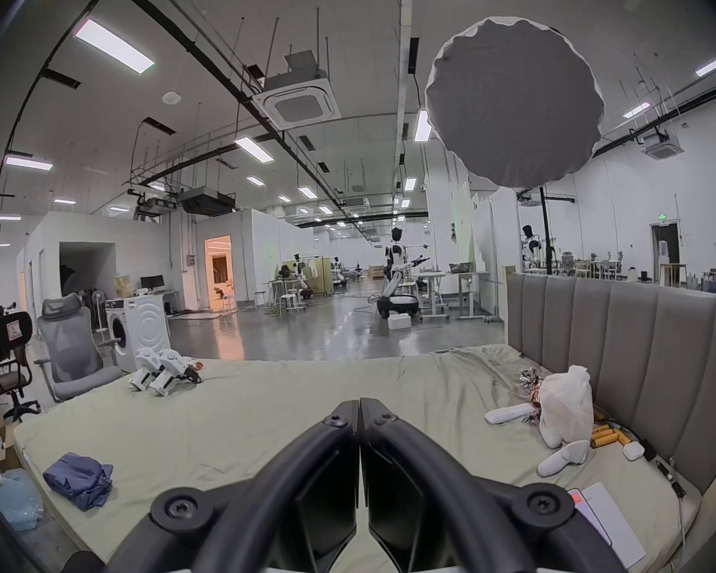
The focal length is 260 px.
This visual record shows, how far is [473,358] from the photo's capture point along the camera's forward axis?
1.002m

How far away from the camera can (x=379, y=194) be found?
8.512 meters

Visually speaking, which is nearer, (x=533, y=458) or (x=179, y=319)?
(x=533, y=458)

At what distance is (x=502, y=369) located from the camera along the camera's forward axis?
0.837m

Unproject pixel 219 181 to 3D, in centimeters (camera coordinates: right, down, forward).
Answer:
(-472.1, -358.3, 743.5)

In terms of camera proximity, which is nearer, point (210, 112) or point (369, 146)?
point (210, 112)

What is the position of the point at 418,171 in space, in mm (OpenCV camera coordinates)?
(1893, -3664, 7432)

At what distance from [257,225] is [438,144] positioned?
580.4cm

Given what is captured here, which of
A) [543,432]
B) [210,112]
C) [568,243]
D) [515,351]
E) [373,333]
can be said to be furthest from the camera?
[568,243]

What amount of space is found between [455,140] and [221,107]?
6.462 meters

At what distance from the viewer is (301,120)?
3.374 meters

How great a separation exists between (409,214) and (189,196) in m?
6.638

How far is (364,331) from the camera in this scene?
3.820 m

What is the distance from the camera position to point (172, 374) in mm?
885

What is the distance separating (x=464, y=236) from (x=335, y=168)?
6.370 metres

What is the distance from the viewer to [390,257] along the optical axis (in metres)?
4.361

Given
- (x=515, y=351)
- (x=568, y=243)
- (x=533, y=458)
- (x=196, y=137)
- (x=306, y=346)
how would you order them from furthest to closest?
1. (x=568, y=243)
2. (x=196, y=137)
3. (x=306, y=346)
4. (x=515, y=351)
5. (x=533, y=458)

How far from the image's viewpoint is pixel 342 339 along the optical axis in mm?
3484

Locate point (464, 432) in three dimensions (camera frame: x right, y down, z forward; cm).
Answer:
(27.1, 37.3, 54.7)

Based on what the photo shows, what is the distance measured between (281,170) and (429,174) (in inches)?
197.19

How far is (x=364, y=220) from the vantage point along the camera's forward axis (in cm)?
805.4

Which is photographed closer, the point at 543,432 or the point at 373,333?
the point at 543,432

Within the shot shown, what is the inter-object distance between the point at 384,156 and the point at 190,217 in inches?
270.85
